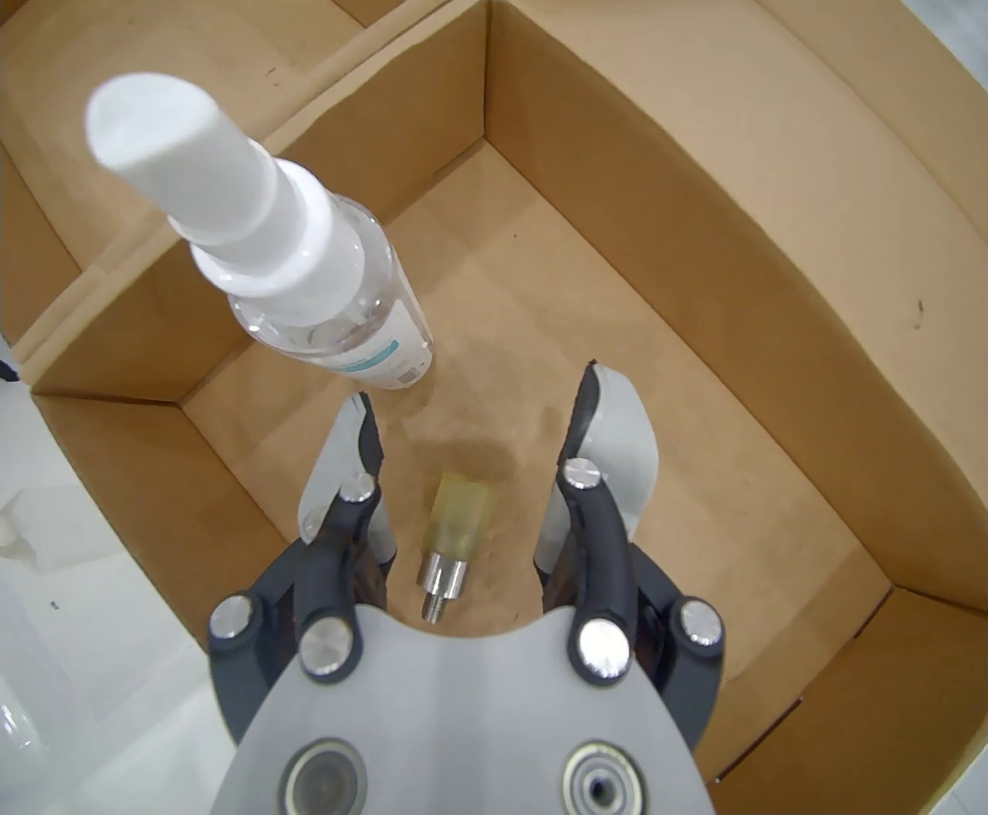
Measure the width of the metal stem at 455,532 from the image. Approximately 0.021 metres.
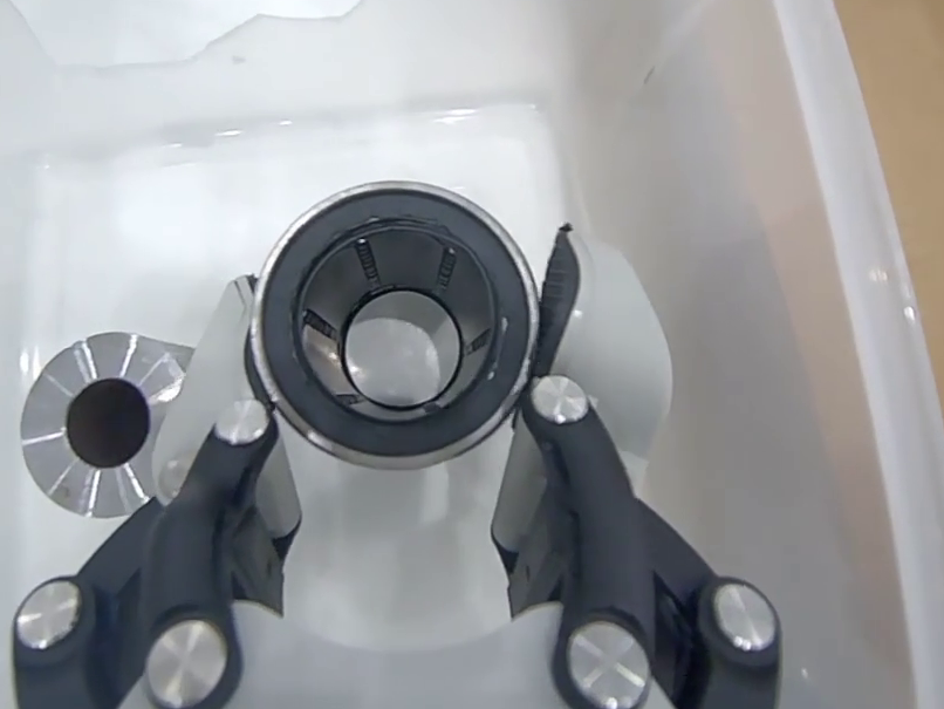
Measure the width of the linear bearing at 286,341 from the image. Approximately 0.050 metres.
